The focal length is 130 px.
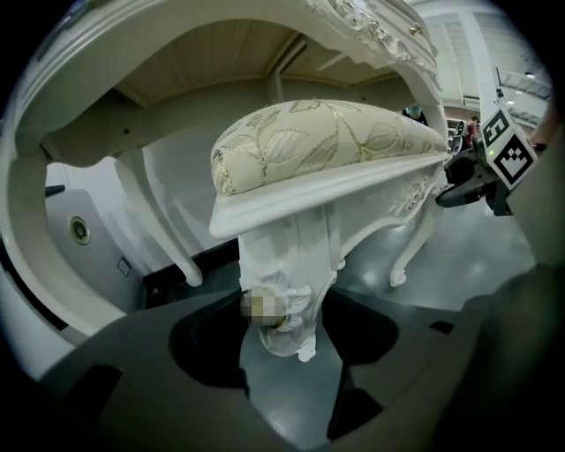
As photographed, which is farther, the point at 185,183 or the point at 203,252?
the point at 203,252

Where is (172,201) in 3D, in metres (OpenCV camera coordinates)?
(-0.392, -0.079, 0.382)

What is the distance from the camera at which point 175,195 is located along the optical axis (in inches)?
14.89

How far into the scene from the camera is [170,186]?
358mm

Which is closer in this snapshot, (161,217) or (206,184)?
(161,217)

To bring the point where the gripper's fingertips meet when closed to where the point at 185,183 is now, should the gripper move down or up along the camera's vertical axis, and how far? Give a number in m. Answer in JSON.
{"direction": "up", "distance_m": 0.193}

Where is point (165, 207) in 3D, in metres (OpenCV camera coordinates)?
(-0.421, -0.061, 0.376)

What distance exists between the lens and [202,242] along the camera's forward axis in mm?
494

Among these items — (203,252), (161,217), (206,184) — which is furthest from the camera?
(203,252)

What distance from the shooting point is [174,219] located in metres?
0.409

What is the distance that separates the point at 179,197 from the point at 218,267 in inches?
13.08

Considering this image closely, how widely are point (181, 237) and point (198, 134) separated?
0.374 meters

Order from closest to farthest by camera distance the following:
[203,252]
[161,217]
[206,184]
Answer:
[161,217], [206,184], [203,252]

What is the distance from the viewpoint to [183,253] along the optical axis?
39.1cm

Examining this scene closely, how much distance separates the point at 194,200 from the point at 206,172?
110 millimetres

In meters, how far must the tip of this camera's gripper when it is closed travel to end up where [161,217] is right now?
0.458

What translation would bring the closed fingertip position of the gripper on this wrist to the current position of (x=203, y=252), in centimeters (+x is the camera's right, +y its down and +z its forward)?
(-35.2, 6.4, 39.6)

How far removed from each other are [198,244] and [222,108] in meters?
0.501

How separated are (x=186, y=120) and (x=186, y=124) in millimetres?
11

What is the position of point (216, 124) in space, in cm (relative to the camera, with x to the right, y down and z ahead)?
(-20.9, -30.8, 32.5)

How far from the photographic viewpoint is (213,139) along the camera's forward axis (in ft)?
1.148

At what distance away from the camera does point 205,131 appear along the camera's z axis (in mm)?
324

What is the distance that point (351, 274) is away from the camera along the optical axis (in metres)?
0.429

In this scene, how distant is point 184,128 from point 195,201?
24.5cm

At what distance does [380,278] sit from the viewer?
1.286 feet
